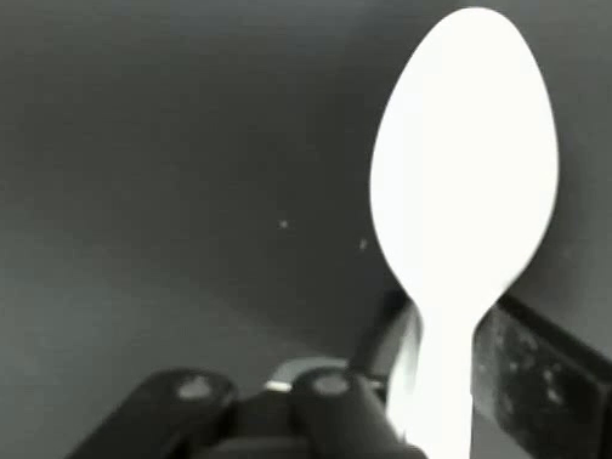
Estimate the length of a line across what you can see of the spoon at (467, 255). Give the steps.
True span ≈ 2.8 cm
Edges: (373, 227), (523, 272)
Span in the image = √((523 - 373)² + (272 - 227)²) = 157 px
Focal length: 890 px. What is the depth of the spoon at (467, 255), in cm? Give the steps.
Distance = focal length · true span / span in the image = 890 · 2.8 / 157 = 15.9 cm
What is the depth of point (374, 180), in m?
0.159
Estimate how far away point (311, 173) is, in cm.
16.3
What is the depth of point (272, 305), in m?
0.171
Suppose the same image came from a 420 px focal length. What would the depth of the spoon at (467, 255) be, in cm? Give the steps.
Distance = focal length · true span / span in the image = 420 · 2.8 / 157 = 7.5 cm
